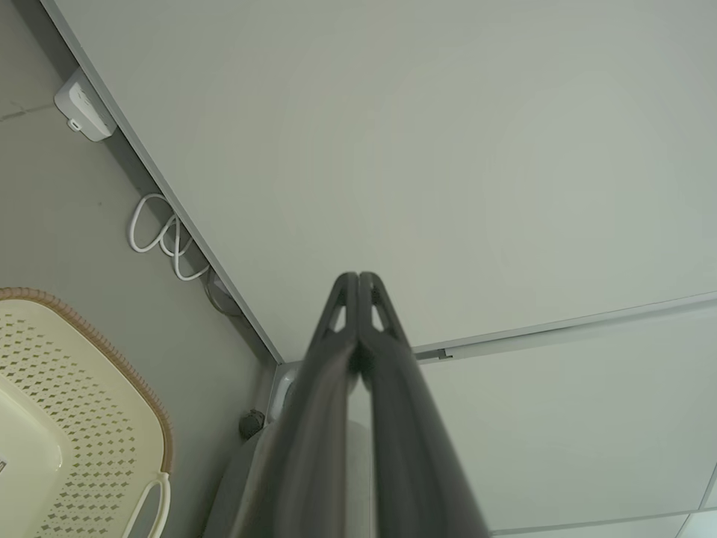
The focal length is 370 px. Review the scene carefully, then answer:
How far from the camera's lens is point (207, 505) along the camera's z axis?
69.8 cm

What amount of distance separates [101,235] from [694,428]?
1569mm

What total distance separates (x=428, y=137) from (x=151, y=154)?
48.5 cm

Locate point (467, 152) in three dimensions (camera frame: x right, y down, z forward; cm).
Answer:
(18.5, -19.8, 60.5)

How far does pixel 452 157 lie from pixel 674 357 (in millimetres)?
777

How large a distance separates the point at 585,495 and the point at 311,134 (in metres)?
1.554

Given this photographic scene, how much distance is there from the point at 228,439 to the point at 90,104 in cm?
69.9

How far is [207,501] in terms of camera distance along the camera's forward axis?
0.701 metres

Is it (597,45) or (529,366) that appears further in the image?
(529,366)

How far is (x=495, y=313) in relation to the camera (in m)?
0.822

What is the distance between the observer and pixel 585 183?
0.625 metres

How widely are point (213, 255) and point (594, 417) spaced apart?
3.632 ft

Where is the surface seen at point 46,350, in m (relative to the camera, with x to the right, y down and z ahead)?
(-0.343, 0.090, 0.396)

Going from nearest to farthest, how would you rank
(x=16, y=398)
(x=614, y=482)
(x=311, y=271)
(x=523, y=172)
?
(x=16, y=398), (x=523, y=172), (x=311, y=271), (x=614, y=482)

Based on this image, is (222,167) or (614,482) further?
(614,482)

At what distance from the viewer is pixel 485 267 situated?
0.746m

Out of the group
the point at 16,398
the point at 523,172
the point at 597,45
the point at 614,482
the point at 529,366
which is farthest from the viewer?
the point at 614,482

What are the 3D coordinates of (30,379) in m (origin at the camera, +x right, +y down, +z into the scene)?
(-0.385, 0.130, 0.421)

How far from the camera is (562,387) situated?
0.951 meters

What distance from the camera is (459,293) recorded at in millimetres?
792

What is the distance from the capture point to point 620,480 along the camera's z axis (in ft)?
3.991

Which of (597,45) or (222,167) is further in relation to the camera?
(222,167)

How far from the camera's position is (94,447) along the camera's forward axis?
46.7cm
